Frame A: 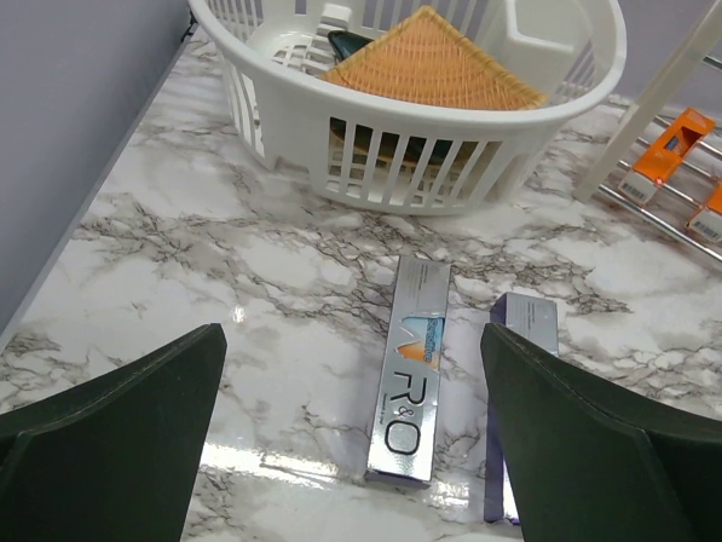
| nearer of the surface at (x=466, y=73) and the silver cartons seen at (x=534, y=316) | The silver cartons seen at (x=534, y=316) |
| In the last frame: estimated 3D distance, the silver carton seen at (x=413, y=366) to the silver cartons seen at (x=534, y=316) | 12.2 centimeters |
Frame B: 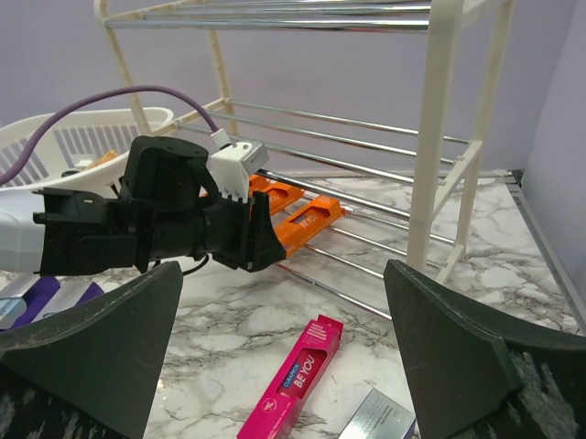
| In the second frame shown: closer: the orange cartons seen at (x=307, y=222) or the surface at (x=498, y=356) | The surface at (x=498, y=356) |
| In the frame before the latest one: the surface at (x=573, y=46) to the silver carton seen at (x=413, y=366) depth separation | 14.0 centimeters |
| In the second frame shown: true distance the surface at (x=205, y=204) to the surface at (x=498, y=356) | 36.1 centimeters |
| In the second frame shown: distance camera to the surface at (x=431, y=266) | 53.6 centimeters |
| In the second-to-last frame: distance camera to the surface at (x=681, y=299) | 48.8 centimeters |
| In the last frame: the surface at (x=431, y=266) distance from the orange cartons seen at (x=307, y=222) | 19.8 centimeters |
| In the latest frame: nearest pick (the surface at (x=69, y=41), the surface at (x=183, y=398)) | The surface at (x=183, y=398) |
